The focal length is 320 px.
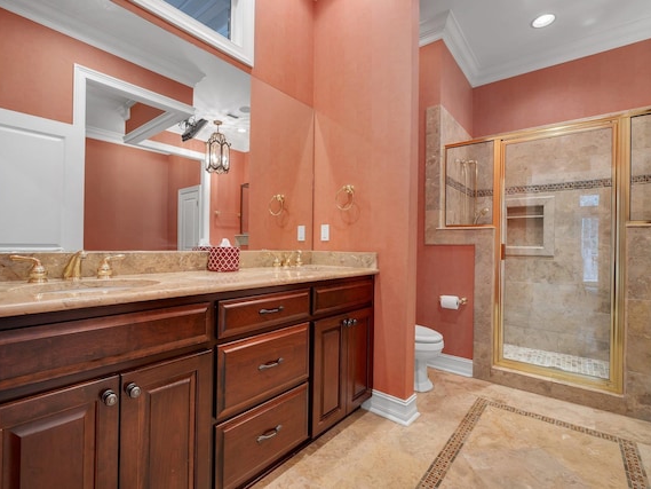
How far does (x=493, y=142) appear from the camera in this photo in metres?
2.69

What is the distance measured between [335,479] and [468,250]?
1958 mm

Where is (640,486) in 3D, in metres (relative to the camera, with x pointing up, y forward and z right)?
(-1.06, 1.40, 1.39)

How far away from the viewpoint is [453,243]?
2.71 metres

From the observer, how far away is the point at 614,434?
5.92 ft

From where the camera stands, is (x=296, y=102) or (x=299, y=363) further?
(x=296, y=102)

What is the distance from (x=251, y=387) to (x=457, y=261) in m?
2.06

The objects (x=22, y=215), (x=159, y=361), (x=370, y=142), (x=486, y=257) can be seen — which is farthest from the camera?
(x=486, y=257)

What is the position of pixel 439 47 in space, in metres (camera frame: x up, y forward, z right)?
(1.72, 2.77, 1.00)

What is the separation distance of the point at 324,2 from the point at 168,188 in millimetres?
1831

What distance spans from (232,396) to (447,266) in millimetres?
2135

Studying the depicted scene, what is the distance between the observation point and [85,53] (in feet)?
4.47

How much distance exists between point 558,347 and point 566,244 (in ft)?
2.96

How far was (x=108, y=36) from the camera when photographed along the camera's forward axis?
1.42 metres

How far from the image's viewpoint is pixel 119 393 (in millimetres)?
922

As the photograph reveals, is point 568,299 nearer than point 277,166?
No

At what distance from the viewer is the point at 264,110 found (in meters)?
2.12

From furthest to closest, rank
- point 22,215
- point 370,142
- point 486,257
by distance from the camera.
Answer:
point 486,257 → point 370,142 → point 22,215

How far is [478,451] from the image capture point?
1631mm

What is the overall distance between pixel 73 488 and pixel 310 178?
6.52ft

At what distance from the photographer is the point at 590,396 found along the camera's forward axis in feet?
6.98

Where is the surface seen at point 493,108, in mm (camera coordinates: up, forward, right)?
(1433, 3348, 1769)

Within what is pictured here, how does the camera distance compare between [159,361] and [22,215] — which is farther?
[22,215]
